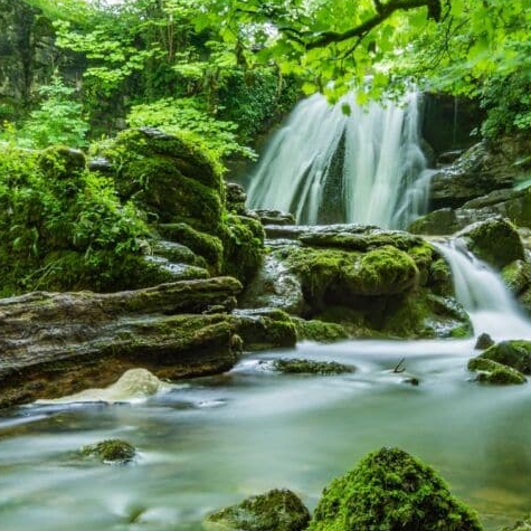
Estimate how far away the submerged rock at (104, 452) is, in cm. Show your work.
Opposite edges: (79, 451), (137, 451)
Physical span ≈ 36.2 cm
Span in the image = 137 − 79 = 58 px
Focal length ≈ 650 px
Distance from the camera = focal length × physical span ÷ span in the image = 650 × 36.2 ÷ 58 = 405.7 cm
